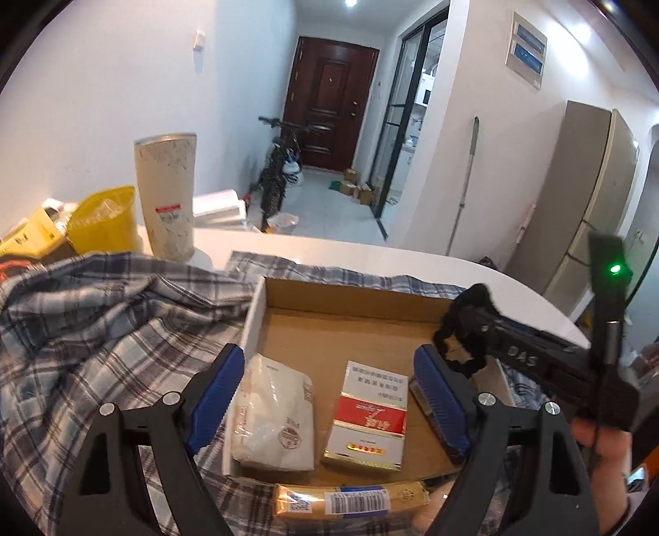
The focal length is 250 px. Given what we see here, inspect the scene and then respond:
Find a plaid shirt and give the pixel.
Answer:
[103, 330]

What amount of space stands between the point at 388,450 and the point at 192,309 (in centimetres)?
21.2

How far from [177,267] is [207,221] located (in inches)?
39.94

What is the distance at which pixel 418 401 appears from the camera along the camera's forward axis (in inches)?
7.77

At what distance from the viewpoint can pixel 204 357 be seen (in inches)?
7.92

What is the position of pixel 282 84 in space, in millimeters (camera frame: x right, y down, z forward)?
(-613, -2553, 2576)

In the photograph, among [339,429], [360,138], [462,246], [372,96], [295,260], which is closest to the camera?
[339,429]

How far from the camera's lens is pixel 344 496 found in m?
0.094

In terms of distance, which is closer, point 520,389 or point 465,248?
point 520,389

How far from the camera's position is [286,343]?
229mm

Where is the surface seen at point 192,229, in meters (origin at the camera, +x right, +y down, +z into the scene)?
(-0.183, -0.066, 0.299)

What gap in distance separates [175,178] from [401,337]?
310 mm

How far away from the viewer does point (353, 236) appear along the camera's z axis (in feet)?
6.915

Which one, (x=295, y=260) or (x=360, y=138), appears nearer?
(x=295, y=260)

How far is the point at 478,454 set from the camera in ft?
0.152

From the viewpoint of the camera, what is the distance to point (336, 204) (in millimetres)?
2652

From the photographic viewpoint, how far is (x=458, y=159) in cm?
118.8

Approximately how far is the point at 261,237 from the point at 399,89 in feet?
8.553
